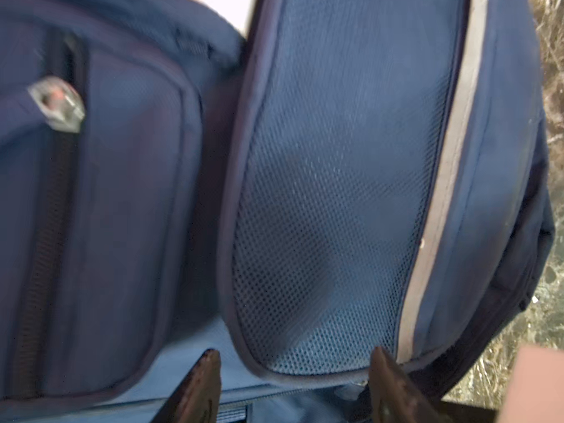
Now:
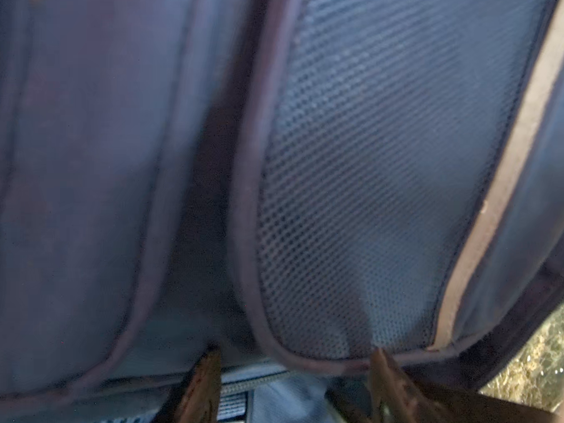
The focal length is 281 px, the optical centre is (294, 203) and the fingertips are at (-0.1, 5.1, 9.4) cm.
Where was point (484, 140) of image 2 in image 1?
[413, 192]
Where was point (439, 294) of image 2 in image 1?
[396, 316]
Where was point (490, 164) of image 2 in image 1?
[421, 209]
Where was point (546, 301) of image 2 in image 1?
[498, 312]
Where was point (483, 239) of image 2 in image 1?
[426, 268]
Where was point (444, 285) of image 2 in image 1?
[399, 309]
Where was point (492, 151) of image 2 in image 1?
[422, 199]
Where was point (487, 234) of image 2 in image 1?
[429, 263]
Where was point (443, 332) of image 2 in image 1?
[404, 349]
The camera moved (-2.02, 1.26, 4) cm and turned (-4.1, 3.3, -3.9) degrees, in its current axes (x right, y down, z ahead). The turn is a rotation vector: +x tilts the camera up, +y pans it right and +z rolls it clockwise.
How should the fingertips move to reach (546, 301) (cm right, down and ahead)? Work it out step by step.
Same point in image 1: (498, 312)
Lens distortion: small
Without the rotation = (498, 312) rotated by (4.1, -3.3, 3.9) degrees = (463, 298)
Parallax in x = 463 - 546 = -83 px
Pixels from centre = 463 - 294 = 169 px
Depth = (focal length * move right - pixels from centre * move ahead) / parallax = (281 * (-2.02) - 169 * 4) / (-83) = (-567.62 - 676) / (-83) = -1243.62 / (-83) = 15.0 cm
Right of the camera ≈ 13.5 cm
Down from the camera ≈ 4.9 cm
Offset = (right, down, depth) - fingertips = (13.5, 4.9, 15.0) - (-0.1, 5.1, 9.4) = (13.6, -0.2, 5.6) cm
Between the fingers? no
